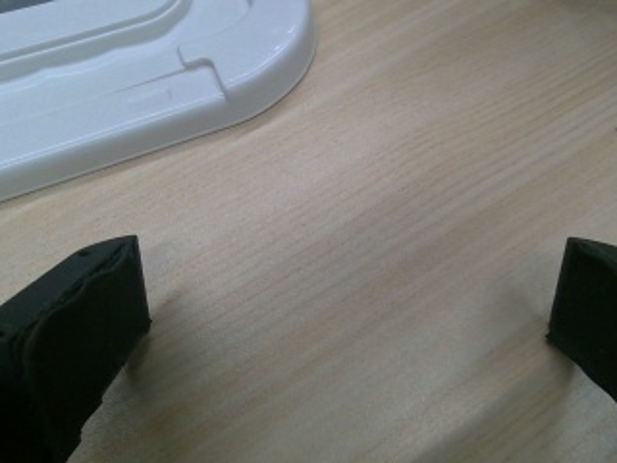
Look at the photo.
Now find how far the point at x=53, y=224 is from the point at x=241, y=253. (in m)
0.051 meters
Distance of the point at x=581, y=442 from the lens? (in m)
0.085 meters
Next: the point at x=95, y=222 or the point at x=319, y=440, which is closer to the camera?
the point at x=319, y=440
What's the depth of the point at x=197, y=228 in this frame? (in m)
0.107 meters
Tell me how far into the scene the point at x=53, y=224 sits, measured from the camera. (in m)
0.108 meters
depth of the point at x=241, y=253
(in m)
0.104 meters
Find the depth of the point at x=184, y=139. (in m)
0.119 meters
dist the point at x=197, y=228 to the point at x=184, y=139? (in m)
0.028 meters
